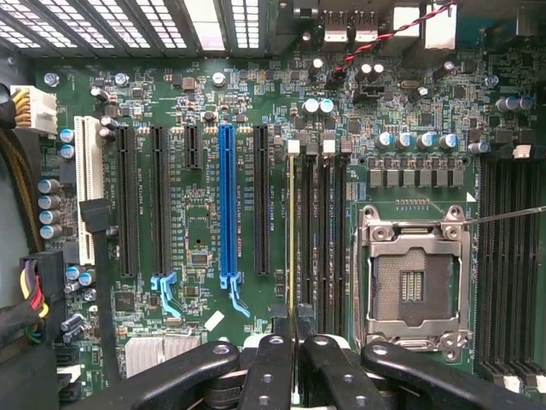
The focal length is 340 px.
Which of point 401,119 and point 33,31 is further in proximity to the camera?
point 401,119

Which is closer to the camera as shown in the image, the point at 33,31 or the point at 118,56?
the point at 33,31

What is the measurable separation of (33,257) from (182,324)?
9.3 centimetres

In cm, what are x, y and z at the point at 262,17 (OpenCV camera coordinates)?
(-0.5, -9.1, 15.8)

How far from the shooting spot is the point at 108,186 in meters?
0.207

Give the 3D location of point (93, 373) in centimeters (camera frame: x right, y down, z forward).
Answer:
(-11.5, 10.6, 21.4)

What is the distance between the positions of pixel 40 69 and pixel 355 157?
0.655ft

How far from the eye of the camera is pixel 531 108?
21.3 centimetres

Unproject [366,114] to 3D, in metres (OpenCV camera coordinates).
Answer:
(0.059, -0.059, 0.209)

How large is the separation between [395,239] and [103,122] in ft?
0.619

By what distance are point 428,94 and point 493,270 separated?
0.121 m

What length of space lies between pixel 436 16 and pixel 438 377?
17.9cm

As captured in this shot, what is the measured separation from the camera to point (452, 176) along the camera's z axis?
0.208m

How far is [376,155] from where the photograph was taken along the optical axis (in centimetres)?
21.1

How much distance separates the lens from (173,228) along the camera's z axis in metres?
0.210

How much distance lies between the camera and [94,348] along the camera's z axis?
0.213 m

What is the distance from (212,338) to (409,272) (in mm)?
132

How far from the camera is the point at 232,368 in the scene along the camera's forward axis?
9.4 cm

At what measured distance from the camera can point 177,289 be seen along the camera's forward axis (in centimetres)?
21.2

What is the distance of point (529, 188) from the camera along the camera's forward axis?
214 millimetres
